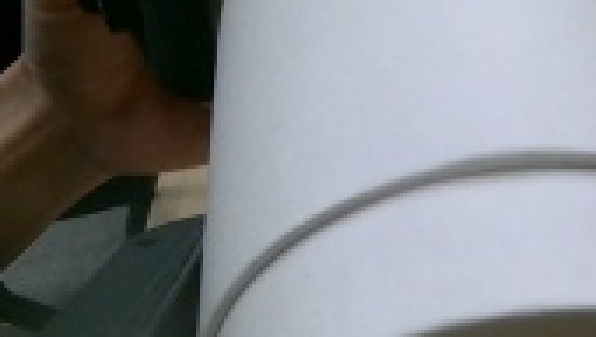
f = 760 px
depth reading for the spot at [454, 19]: 2.7in
camera-to-spot at [233, 191] distance: 2.9in
the spot at [138, 300] camera range: 3.1in
the spot at [8, 331] z distance from camera: 55.0in
the spot at [404, 156] depth: 2.4in
the spot at [390, 89] or the spot at [117, 170] farther away: the spot at [117, 170]
